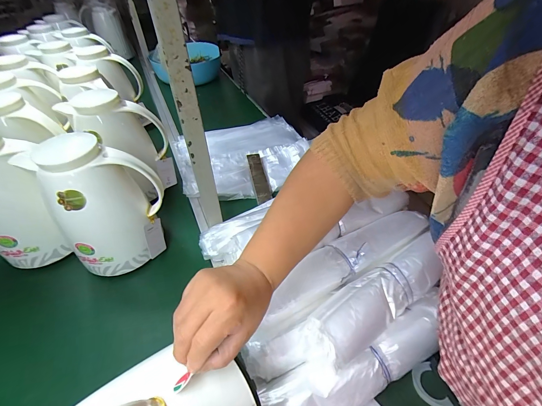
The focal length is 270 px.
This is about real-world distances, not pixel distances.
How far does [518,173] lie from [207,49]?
1.539 meters

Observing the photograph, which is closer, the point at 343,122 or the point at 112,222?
the point at 343,122

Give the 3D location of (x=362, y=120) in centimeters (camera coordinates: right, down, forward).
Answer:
(10.8, -9.8, 31.8)

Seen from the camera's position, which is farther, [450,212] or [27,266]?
[27,266]

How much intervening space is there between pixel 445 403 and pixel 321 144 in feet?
1.302

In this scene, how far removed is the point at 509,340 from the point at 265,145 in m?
0.741

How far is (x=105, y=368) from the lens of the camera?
0.445 metres

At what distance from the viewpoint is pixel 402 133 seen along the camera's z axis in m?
0.265

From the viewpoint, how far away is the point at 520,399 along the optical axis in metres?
0.215

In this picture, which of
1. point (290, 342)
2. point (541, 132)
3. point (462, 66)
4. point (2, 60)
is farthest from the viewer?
point (2, 60)

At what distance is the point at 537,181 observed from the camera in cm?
18.7

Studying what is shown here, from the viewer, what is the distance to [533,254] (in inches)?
7.63

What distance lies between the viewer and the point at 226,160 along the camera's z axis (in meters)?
0.764

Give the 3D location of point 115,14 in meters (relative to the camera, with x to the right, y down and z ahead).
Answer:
(-0.824, -1.000, 1.429)

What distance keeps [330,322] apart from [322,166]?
8.36 inches

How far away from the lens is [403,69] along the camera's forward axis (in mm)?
280

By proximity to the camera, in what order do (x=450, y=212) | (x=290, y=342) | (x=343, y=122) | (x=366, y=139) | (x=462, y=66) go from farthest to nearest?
(x=290, y=342) > (x=343, y=122) > (x=366, y=139) > (x=450, y=212) > (x=462, y=66)

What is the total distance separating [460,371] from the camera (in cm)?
29.7

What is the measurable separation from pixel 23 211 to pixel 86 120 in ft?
0.670

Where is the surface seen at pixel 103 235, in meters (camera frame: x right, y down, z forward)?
(-0.299, 0.058, 0.480)

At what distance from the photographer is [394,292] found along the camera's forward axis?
1.345 ft

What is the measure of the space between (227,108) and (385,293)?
1059 mm
